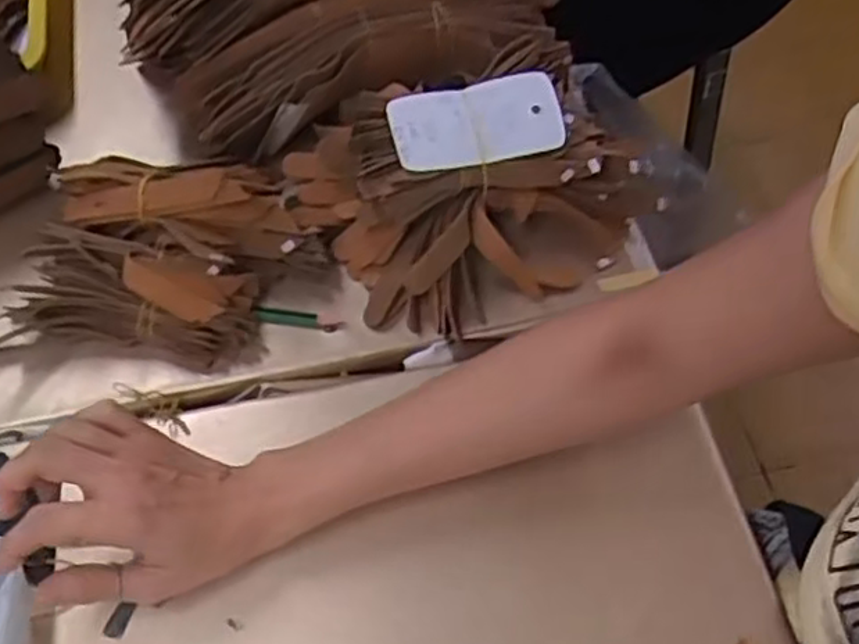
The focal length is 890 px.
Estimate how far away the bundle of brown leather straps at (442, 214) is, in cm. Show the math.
Opposite edges: (331, 251), (614, 139)
Physical size ≈ 19.5 cm
Size in the image = √((614 − 331)² + (251 − 139)²) = 304 px
Distance = focal length × physical size ÷ size in the image = 890 × 19.5 ÷ 304 = 57.1 cm
